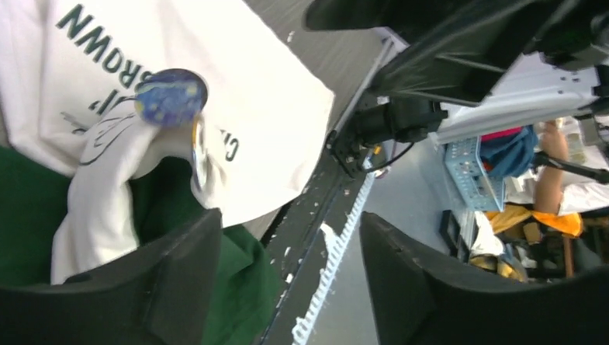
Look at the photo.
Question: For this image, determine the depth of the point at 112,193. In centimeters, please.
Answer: Roughly 21.1 cm.

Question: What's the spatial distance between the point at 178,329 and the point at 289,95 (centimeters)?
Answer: About 42.0 cm.

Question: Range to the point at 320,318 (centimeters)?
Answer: Roughly 45.2 cm.

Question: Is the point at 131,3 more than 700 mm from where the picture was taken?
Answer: no

